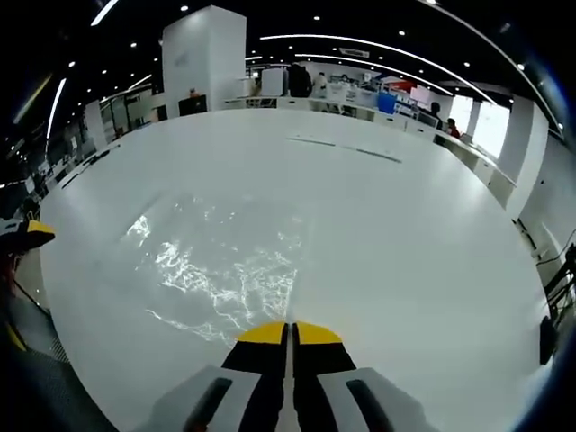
- closer one (the spot at (260, 154), the spot at (168, 328)): the spot at (168, 328)
- the spot at (346, 185) depth: 0.29 m
- the spot at (260, 341)-the spot at (367, 344) closer to camera: the spot at (260, 341)
- distance camera to the spot at (151, 225): 0.21 m
